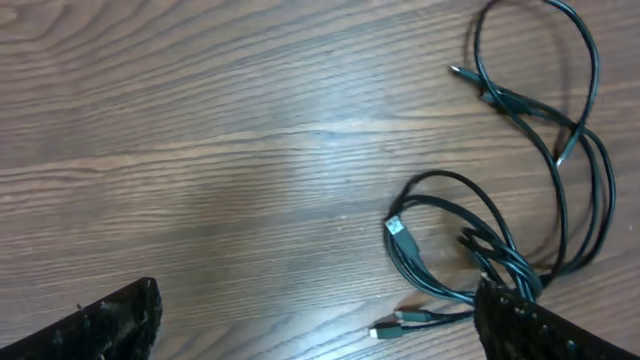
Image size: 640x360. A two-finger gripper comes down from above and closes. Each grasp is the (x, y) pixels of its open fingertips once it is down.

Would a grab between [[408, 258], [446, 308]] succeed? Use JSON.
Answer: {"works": false, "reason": "finger_hits_object"}

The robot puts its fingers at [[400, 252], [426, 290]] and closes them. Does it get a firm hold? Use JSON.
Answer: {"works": false, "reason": "too_narrow"}

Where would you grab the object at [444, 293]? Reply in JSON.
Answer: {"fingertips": [[382, 286], [439, 252]]}

